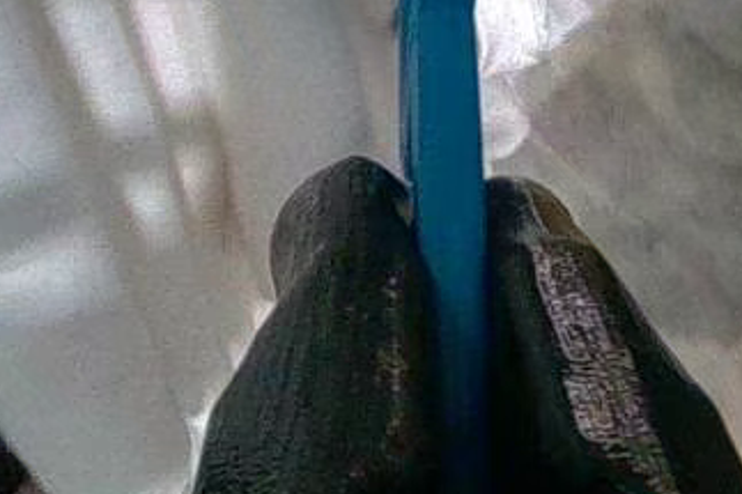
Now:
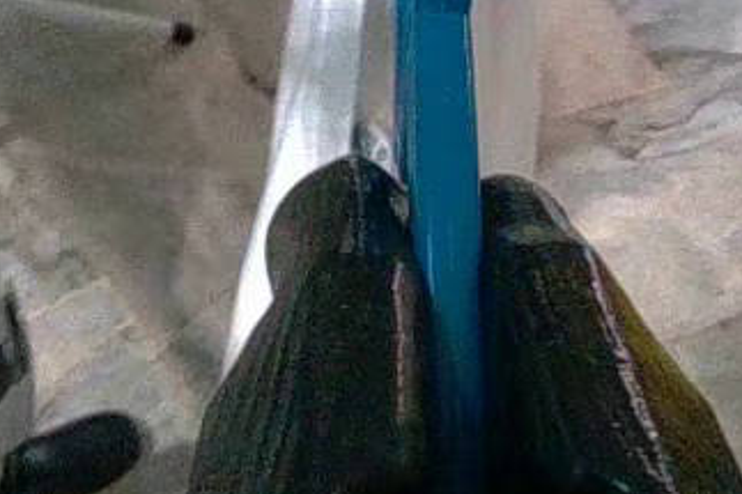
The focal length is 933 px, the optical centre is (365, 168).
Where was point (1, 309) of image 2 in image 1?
out of view
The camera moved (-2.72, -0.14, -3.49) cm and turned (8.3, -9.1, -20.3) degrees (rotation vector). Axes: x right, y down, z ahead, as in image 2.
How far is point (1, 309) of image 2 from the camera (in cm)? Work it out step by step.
Same point in image 1: out of view, so can't triangulate
Depth by eye ~ 49.4 cm
